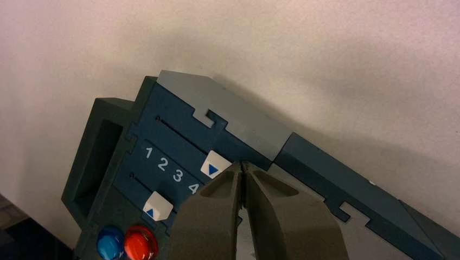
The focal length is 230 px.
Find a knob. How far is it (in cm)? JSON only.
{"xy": [216, 164], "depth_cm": 14.8}
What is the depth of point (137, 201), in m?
0.187
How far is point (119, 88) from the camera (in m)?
0.289
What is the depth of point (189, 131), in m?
0.160
